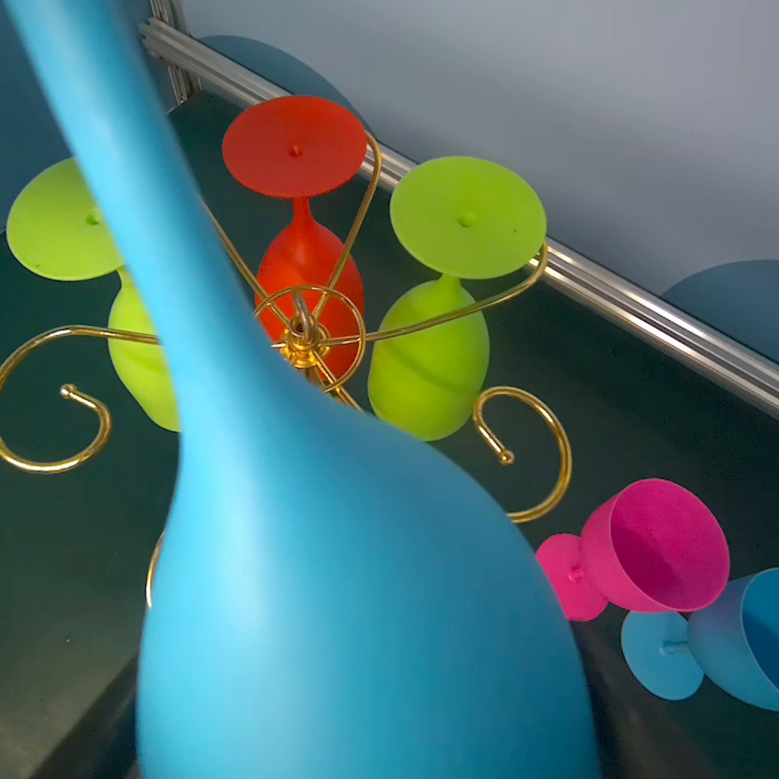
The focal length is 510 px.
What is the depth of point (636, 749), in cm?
6.7
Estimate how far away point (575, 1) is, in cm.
44.5
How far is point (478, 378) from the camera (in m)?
0.33
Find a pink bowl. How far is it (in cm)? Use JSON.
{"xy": [651, 544], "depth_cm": 41.3}
